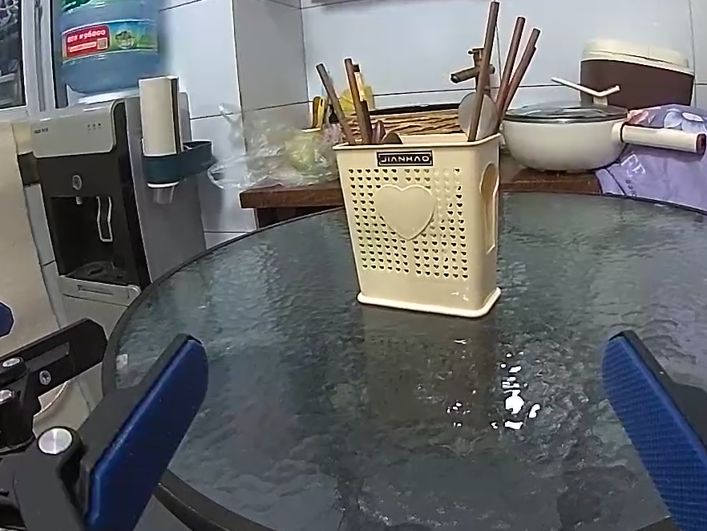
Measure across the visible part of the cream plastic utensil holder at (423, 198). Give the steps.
True size: about 16.2 cm
Opposite edges: (417, 135), (421, 311)
Apparent size = sqrt((421 - 417)^2 + (311 - 135)^2) = 176 px
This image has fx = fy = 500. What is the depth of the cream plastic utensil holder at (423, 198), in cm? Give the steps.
Distance = focal length * true size / apparent size = 500 * 16.2 / 176 = 46.0 cm
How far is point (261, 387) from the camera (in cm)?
34.3
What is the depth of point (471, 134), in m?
0.417
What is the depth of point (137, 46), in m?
0.996
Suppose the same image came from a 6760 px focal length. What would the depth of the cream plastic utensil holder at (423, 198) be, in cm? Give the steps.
Distance = focal length * true size / apparent size = 6760 * 16.2 / 176 = 622.2 cm
